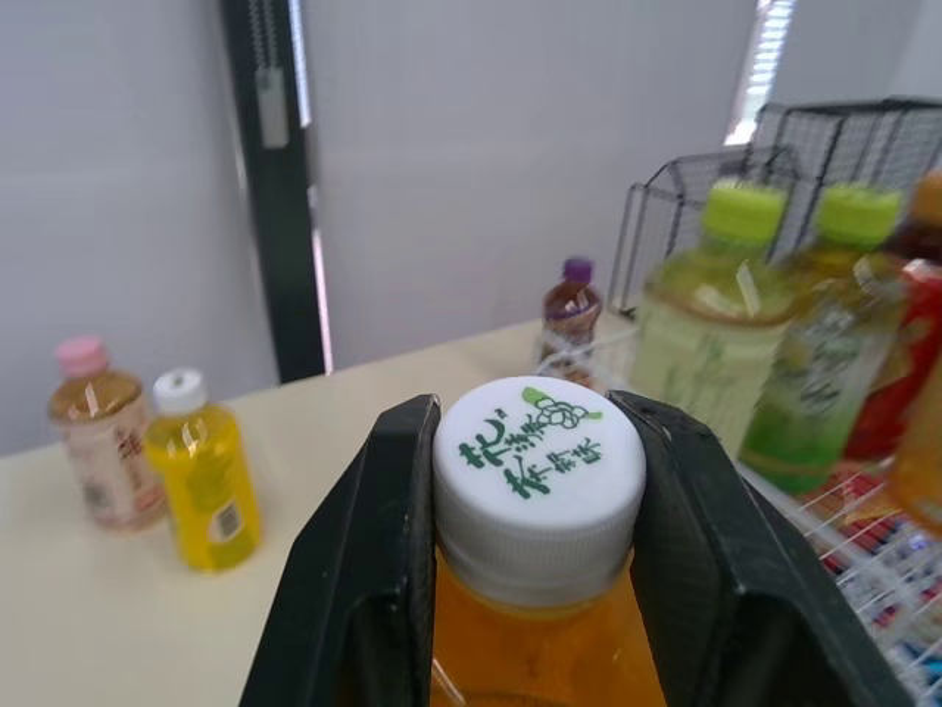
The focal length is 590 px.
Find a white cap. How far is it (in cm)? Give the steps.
Position in the image: (537, 457)
Endpoints: (539, 377), (539, 606)
Span in pixels = 606 - 377 = 229 px
Actual span ≈ 3.4 cm
Distance from the camera = focal length * actual span / span in pixels = 590 * 3.4 / 229 = 8.8 cm
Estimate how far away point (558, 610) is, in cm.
8.1
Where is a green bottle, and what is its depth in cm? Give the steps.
Position in the image: (714, 312)
Endpoints: (648, 284), (783, 334)
Span in pixels = sqrt((783 - 648)^2 + (334 - 284)^2) = 144 px
Actual span ≈ 5.7 cm
Distance from the camera = focal length * actual span / span in pixels = 590 * 5.7 / 144 = 23.4 cm
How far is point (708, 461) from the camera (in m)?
0.074
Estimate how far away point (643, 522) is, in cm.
8.1
